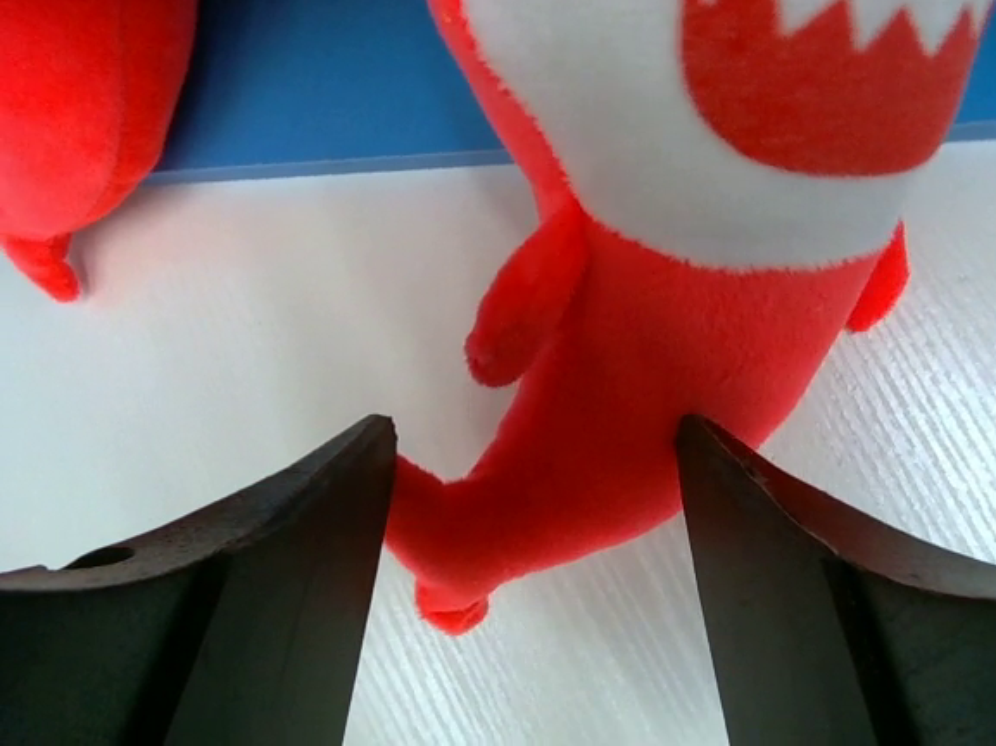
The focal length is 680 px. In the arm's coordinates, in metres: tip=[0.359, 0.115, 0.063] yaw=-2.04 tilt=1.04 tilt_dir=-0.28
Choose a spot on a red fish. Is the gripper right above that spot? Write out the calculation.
Red fish: at (691, 211)
Going straight down, the gripper lands at: (535, 429)
Gap right in the picture ≈ 0.036 m
Gap up in the picture ≈ 0.039 m
Picture right, in the arm's axes = (cos(yaw), sin(yaw)) = (cos(-2.04), sin(-2.04)) = (-0.452, -0.892)
Picture up, in the arm's axes = (-sin(yaw), cos(yaw)) = (0.892, -0.452)
Move = gap right × picture right + gap up × picture up = 0.036 × (-0.452, -0.892) + 0.039 × (0.892, -0.452) = (0.019, -0.050) m
New position = tip + move = (0.359, 0.115) + (0.019, -0.050) = (0.378, 0.065) m
Distance to move = √(0.019² + (-0.050)²) = 0.053 m
Lined up (within 0.02 m)? 0.053 ≥ 0.02, so no
